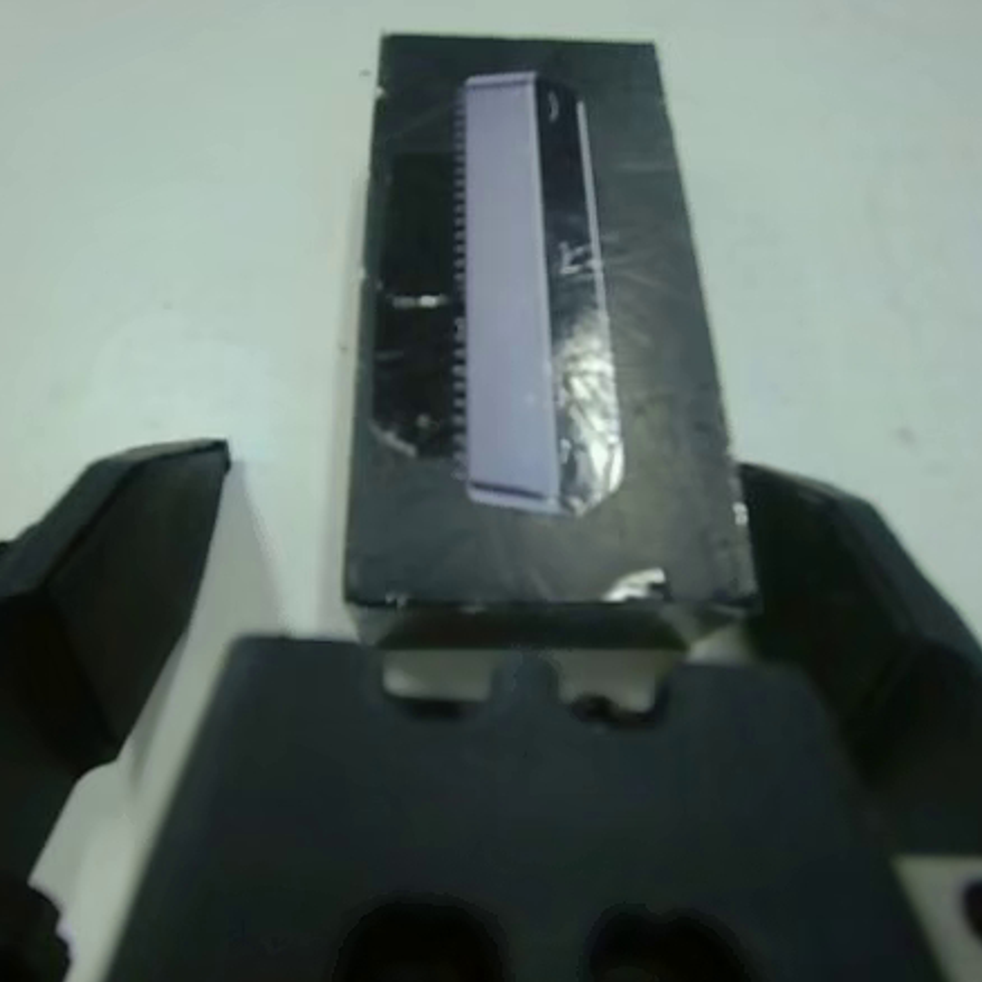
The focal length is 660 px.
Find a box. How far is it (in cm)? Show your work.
Pixel: (548, 496)
Edges: (359, 340), (709, 340)
Size in pixels = 709 - 359 = 350 px
Real size: about 5.1 cm
Distance = focal length * real size / size in pixels = 660 * 5.1 / 350 = 9.6 cm
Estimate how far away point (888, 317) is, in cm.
14.0
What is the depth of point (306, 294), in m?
0.137
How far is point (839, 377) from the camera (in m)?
0.133
